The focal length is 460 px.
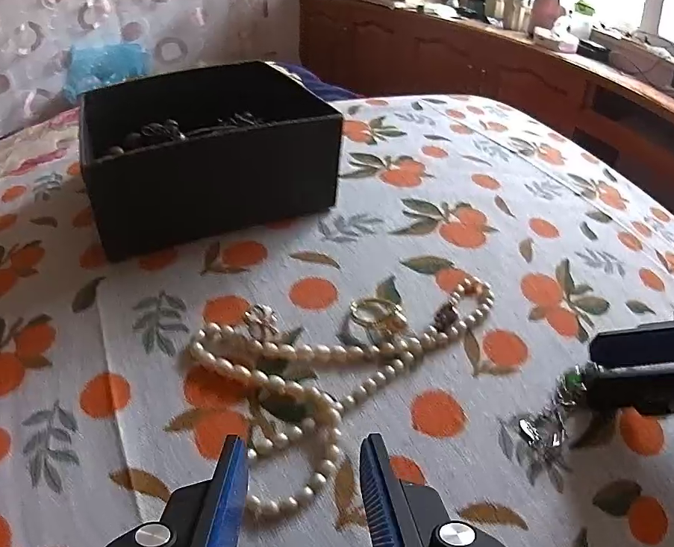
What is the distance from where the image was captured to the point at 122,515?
11.8cm

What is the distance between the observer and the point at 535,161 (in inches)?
13.76

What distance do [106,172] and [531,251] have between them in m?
0.22

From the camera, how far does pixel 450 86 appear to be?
4.991 ft

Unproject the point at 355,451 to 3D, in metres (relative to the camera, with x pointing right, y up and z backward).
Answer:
(0.007, -0.059, -0.146)

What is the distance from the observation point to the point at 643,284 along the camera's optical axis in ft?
0.79

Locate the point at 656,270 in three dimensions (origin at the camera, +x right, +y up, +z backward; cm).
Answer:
(21.4, 1.0, -25.4)

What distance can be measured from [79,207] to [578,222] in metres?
0.32

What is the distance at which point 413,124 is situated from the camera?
1.225 ft

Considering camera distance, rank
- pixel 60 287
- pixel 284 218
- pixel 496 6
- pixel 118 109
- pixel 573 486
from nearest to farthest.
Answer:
1. pixel 573 486
2. pixel 60 287
3. pixel 284 218
4. pixel 118 109
5. pixel 496 6

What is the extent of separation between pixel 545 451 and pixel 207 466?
0.403 ft

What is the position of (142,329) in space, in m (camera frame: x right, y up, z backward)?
(-0.081, -0.022, -0.179)

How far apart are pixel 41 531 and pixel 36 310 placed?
109 millimetres

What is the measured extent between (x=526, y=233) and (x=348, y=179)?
0.374 feet

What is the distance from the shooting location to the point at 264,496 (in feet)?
0.43

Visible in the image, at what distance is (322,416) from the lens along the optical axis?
6.10 inches

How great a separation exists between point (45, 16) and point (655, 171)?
2218 millimetres

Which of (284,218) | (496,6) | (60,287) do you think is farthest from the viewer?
(496,6)

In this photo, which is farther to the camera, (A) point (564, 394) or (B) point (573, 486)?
(A) point (564, 394)

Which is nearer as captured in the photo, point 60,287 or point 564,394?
point 564,394

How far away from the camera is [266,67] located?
0.29m

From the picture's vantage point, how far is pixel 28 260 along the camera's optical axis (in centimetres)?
20.9

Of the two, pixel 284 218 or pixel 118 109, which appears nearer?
pixel 284 218
